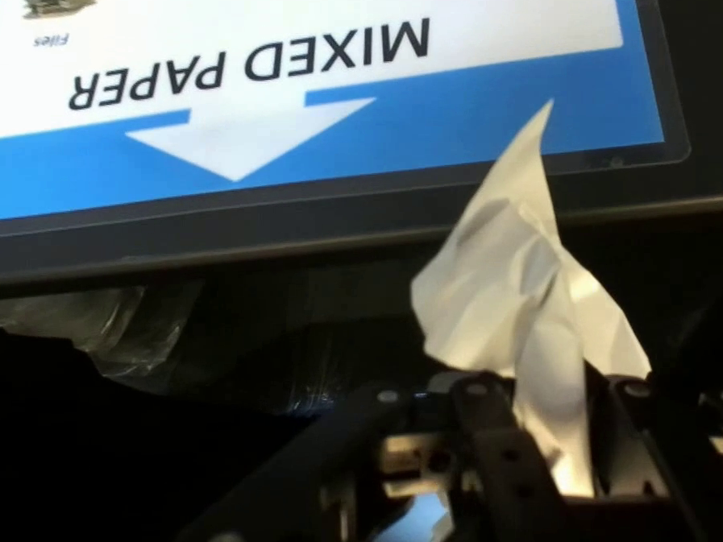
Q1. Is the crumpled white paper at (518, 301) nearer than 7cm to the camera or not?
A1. No

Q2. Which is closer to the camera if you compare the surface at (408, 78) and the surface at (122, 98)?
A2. surface at (408, 78)

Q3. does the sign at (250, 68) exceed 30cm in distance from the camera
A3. No

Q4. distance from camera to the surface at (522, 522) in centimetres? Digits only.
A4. 7.8

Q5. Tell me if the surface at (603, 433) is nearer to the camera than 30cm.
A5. Yes

